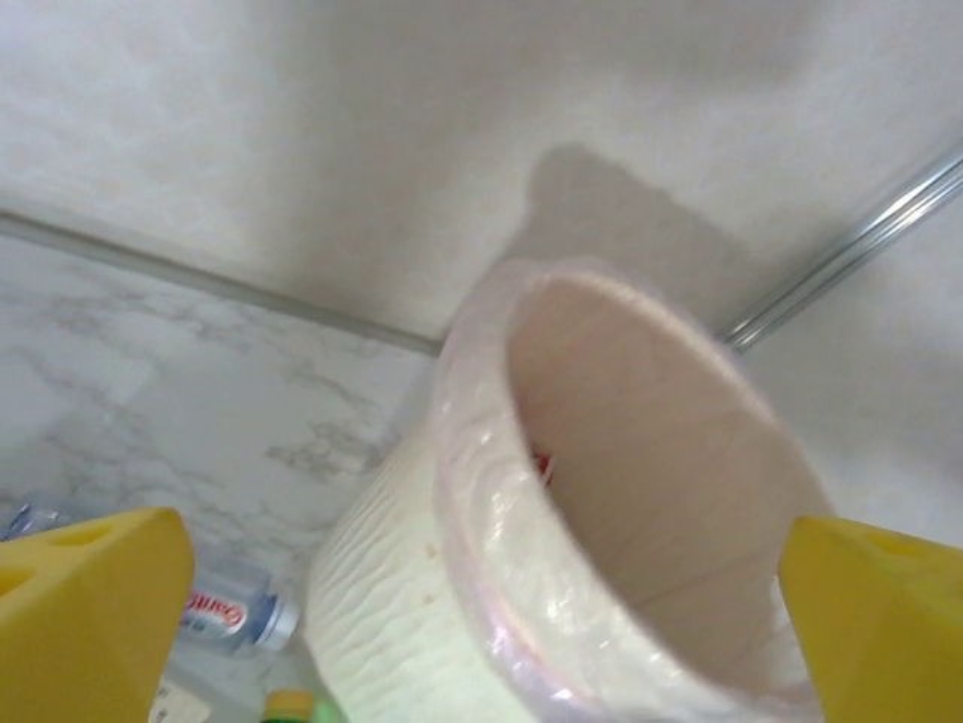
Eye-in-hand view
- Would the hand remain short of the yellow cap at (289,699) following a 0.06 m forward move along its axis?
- yes
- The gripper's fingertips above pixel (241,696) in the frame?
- yes
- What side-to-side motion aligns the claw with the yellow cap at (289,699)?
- left by 12.2 cm
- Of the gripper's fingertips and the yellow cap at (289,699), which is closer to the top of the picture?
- the gripper's fingertips
